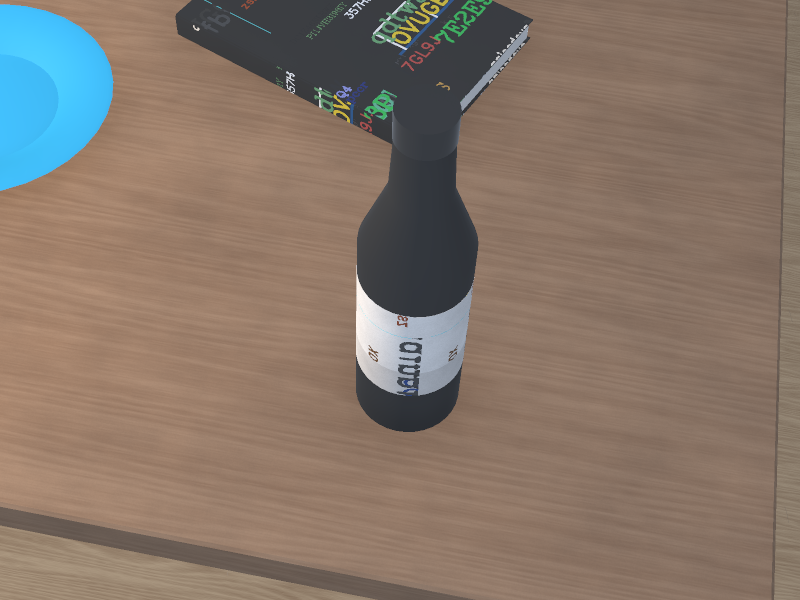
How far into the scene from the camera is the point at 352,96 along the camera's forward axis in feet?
2.792

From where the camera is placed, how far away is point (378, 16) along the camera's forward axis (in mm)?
897

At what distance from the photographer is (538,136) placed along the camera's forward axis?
33.87 inches

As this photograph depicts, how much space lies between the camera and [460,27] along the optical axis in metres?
0.893

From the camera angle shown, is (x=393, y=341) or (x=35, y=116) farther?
(x=35, y=116)

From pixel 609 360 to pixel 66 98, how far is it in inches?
15.76

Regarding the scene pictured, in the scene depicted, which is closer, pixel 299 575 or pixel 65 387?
pixel 299 575

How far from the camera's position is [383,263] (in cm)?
61.1

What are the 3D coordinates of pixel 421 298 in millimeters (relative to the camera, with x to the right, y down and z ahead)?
(10, -1, 619)

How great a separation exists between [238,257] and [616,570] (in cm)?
29.7

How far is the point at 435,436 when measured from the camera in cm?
72.4

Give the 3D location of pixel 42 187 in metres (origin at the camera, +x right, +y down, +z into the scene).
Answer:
(-0.230, -0.072, 0.820)

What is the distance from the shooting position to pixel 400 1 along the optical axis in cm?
90.6

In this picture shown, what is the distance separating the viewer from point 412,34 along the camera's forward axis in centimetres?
88.7

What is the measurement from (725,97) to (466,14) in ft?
0.622

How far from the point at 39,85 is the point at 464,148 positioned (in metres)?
0.291

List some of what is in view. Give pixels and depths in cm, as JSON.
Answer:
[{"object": "book", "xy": [361, 48], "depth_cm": 87.8}]

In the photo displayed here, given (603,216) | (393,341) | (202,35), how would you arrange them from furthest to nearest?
1. (202,35)
2. (603,216)
3. (393,341)
